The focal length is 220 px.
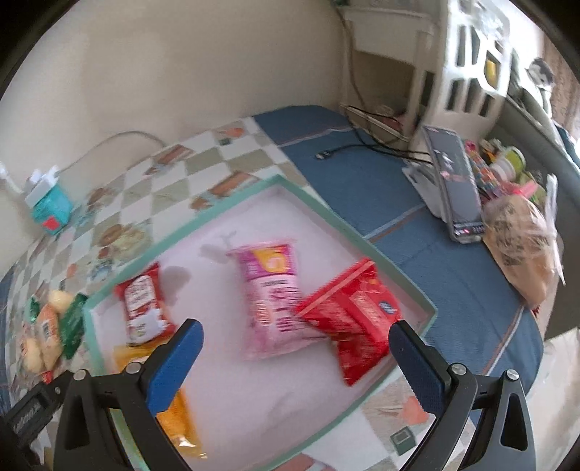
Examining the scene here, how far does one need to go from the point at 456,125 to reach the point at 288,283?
45.5cm

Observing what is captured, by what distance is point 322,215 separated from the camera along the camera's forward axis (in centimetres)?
23.3

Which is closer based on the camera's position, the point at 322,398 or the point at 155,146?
the point at 322,398

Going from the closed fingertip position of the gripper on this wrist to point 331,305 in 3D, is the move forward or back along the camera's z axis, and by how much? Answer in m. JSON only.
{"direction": "forward", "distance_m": 0.028}

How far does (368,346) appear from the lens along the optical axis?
0.149m

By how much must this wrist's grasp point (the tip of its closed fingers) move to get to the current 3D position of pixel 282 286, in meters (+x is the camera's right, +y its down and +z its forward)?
(-0.010, -0.012, 0.041)

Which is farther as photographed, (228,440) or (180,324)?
(180,324)

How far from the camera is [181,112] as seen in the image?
348 mm

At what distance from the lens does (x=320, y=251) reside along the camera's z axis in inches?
9.02

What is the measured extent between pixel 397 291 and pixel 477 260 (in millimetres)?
150

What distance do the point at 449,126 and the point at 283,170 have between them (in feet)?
1.085

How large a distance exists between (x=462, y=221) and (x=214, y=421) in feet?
1.139

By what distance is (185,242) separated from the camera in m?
0.230

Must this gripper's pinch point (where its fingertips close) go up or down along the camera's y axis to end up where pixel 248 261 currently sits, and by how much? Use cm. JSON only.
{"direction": "up", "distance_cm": 3.1}

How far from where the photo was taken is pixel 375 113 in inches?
18.76

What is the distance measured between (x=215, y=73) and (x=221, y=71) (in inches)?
0.49

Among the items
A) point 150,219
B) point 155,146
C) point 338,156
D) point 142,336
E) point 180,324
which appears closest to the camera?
point 142,336

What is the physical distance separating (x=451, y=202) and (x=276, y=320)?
0.249 metres

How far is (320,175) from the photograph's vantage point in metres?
0.299

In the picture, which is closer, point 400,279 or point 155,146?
point 400,279

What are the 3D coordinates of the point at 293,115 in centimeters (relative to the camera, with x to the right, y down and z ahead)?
(0.0, -30.5, 41.9)

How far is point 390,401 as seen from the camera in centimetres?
15.0

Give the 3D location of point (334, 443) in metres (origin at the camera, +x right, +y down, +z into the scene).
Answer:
(0.034, 0.155, 0.133)

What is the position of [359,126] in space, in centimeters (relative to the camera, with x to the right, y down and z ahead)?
(13.6, -26.4, 39.0)

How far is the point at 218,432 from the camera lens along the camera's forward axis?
136 mm

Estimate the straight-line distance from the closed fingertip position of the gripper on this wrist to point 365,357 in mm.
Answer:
72

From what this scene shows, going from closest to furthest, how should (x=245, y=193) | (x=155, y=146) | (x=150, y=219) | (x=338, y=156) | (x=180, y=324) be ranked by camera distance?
(x=180, y=324)
(x=245, y=193)
(x=150, y=219)
(x=338, y=156)
(x=155, y=146)
